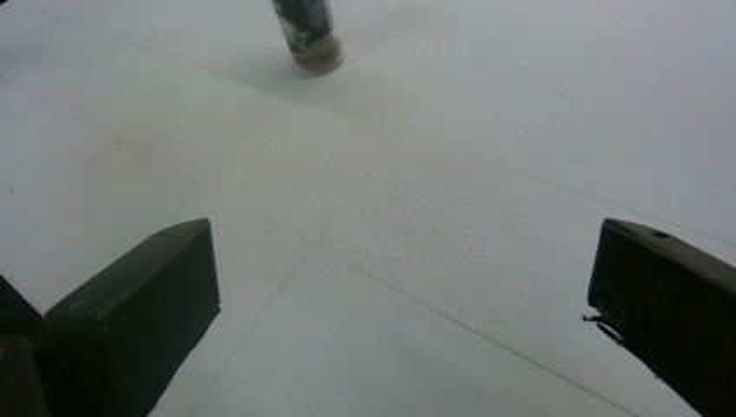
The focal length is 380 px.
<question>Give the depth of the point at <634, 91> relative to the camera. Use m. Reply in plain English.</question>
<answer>About 0.227 m from the camera.</answer>
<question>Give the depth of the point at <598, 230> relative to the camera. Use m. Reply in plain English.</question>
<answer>About 0.184 m from the camera.</answer>
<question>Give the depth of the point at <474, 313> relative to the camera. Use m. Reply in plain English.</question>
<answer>About 0.171 m from the camera.</answer>
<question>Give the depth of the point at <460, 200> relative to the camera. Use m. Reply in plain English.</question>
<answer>About 0.205 m from the camera.</answer>
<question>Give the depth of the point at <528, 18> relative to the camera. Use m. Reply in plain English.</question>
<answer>About 0.282 m from the camera.</answer>
